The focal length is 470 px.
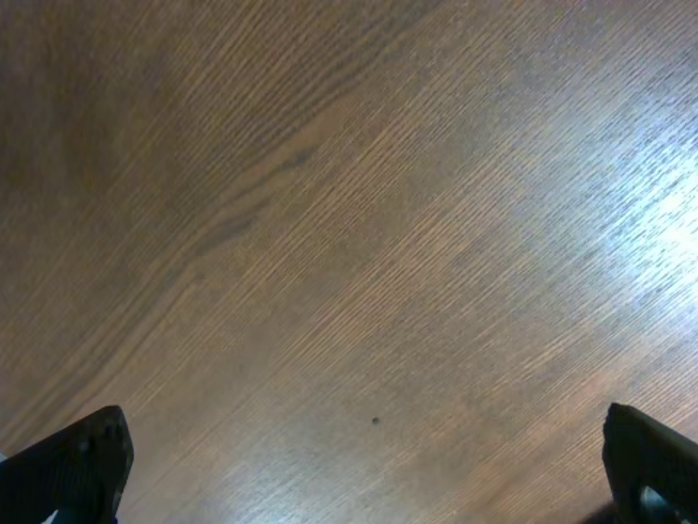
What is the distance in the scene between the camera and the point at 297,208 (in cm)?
26.2

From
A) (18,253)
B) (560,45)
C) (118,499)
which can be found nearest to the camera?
(118,499)

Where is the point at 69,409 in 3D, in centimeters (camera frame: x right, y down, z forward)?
(-18.7, 9.9, 31.7)

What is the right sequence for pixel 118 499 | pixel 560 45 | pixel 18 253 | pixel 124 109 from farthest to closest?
pixel 18 253 > pixel 124 109 > pixel 560 45 > pixel 118 499

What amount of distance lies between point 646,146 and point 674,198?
3.4 cm

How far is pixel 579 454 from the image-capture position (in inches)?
12.17

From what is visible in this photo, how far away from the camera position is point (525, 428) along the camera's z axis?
30.4 centimetres

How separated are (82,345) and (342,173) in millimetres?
198

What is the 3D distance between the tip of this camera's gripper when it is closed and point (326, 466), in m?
0.251

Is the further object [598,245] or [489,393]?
[489,393]

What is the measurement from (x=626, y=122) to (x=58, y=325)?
0.347 m

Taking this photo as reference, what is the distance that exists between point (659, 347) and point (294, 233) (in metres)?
0.229

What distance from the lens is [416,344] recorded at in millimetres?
287

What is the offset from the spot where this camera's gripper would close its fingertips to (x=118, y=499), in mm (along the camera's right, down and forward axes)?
(-48, 14, 2)

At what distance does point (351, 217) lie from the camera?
10.33 inches

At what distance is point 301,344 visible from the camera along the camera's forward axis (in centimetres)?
29.1

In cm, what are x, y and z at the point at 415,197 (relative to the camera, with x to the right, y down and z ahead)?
(3.6, -3.5, 25.7)

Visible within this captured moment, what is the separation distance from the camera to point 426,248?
0.266 meters

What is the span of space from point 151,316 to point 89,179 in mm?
87

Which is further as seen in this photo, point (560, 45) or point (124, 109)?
point (124, 109)

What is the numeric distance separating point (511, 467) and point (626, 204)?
186mm

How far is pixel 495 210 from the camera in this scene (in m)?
0.257

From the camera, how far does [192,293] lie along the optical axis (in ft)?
0.929

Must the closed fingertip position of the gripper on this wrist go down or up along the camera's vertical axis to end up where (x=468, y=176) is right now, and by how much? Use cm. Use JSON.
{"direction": "up", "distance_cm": 8.0}

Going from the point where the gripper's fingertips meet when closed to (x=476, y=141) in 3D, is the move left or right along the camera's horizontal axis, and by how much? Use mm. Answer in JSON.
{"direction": "right", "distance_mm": 65}

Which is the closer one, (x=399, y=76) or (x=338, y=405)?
(x=399, y=76)

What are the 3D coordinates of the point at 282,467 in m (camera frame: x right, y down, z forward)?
(-0.045, 0.141, 0.325)
